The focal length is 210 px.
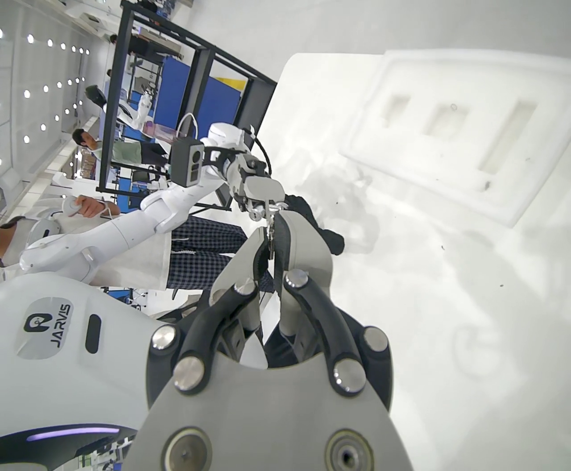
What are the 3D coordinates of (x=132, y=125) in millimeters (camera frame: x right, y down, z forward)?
(-1518, -1039, 2140)

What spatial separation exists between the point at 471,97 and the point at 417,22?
109.1 centimetres

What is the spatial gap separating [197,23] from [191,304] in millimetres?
5450

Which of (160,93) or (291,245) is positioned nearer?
(291,245)

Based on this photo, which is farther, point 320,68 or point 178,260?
point 178,260

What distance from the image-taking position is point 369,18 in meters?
1.127

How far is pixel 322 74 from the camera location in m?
0.558

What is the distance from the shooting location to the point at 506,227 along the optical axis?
26.2cm

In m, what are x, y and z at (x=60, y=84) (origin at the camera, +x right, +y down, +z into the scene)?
(-4.981, -3.201, 4.372)

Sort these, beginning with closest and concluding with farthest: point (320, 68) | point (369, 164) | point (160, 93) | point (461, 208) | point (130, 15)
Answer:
point (461, 208)
point (369, 164)
point (320, 68)
point (130, 15)
point (160, 93)

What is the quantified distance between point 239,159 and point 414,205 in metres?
0.308

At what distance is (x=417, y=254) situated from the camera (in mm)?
348

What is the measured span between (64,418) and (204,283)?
74.9cm

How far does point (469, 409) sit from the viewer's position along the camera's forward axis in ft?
0.862

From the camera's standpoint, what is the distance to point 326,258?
3.95 inches

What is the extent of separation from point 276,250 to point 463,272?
330mm

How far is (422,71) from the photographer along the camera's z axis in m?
0.329

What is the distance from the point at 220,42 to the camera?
2.933m

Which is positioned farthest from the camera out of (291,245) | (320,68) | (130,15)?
(130,15)

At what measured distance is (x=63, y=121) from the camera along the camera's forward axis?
4675mm

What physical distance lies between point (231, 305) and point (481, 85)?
42.0 cm

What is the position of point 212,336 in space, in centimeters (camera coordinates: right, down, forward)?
(-2.1, 3.5, 6.6)
